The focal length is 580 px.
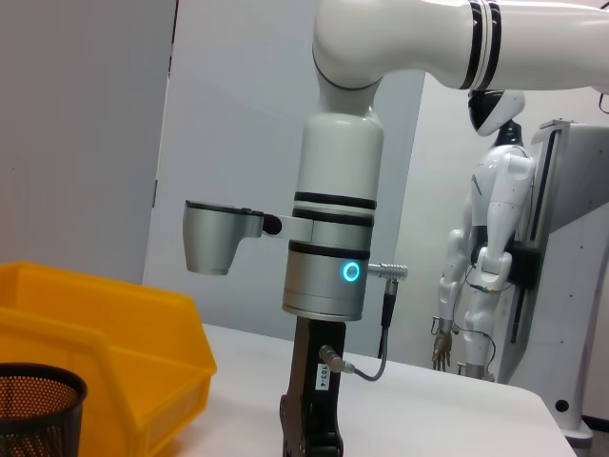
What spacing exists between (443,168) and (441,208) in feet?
0.60

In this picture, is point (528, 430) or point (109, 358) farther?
point (528, 430)

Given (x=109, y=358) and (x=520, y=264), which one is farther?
(x=520, y=264)

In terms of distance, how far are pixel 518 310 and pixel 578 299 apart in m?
0.19

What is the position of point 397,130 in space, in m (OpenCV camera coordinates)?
(0.156, -0.158, 0.917)

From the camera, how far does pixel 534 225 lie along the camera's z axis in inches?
77.79

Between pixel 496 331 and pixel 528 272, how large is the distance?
22.9 centimetres

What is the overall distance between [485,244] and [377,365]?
1276mm

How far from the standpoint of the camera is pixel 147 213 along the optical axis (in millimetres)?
893

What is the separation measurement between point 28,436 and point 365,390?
1.511ft

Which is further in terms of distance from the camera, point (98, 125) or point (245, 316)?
point (245, 316)

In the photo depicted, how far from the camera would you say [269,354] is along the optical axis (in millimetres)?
774

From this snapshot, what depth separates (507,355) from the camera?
1.98m

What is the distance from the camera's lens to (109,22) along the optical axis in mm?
694

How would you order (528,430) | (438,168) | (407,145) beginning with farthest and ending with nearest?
(438,168) → (407,145) → (528,430)

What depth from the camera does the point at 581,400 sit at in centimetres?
190.5

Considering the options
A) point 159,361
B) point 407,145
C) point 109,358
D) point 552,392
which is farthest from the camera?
point 552,392

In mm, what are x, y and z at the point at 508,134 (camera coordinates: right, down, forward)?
(733, -334, 2035)

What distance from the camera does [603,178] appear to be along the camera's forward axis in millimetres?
1859

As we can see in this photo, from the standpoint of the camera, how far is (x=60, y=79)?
2.048 feet

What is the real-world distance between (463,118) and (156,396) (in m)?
2.37

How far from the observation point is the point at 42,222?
63.8cm

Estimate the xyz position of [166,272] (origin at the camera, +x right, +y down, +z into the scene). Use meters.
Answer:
(-0.209, 0.067, 0.916)
